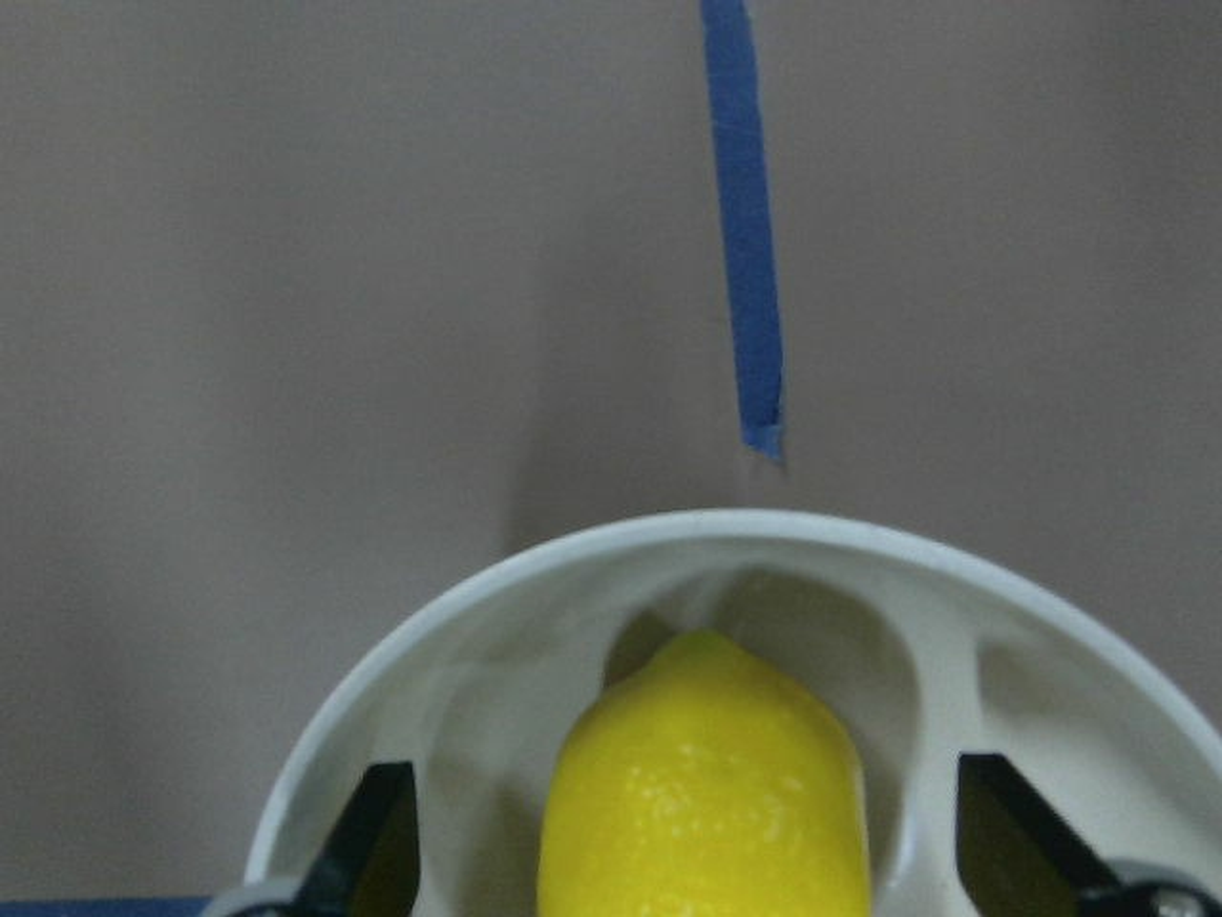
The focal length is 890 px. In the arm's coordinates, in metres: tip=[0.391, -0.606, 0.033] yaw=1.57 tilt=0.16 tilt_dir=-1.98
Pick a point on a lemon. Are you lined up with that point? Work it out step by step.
Lemon: at (707, 791)
Spot straight below the gripper: (680, 778)
Gap right in the picture ≈ 0.006 m
Gap up in the picture ≈ 0.008 m
Picture right, in the arm's axes = (cos(yaw), sin(yaw)) = (cos(1.57), sin(1.57)) = (0.001, 1.000)
Picture up, in the arm's axes = (-sin(yaw), cos(yaw)) = (-1.000, 0.001)
Move = gap right × picture right + gap up × picture up = 0.006 × (0.001, 1.000) + 0.008 × (-1.000, 0.001) = (-0.008, 0.006) m
Target = tip + move = (0.391, -0.606) + (-0.008, 0.006) = (0.383, -0.600) m
Length of the move = √((-0.008)² + 0.006²) = 0.010 m
Lined up (within 0.02 m)? 0.010 < 0.02, so yes
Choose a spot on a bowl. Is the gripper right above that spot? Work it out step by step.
Bowl: at (940, 654)
Spot straight below the gripper: (680, 778)
Gap right in the picture ≈ 0.052 m
Gap up in the picture ≈ 0.015 m
Picture right, in the arm's axes = (cos(yaw), sin(yaw)) = (cos(1.57), sin(1.57)) = (0.001, 1.000)
Picture up, in the arm's axes = (-sin(yaw), cos(yaw)) = (-1.000, 0.001)
Move = gap right × picture right + gap up × picture up = 0.052 × (0.001, 1.000) + 0.015 × (-1.000, 0.001) = (-0.015, 0.052) m
Target = tip + move = (0.391, -0.606) + (-0.015, 0.052) = (0.376, -0.554) m
Length of the move = √((-0.015)² + 0.052²) = 0.054 m
Lined up (within 0.02 m)? 0.054 ≥ 0.02, so no
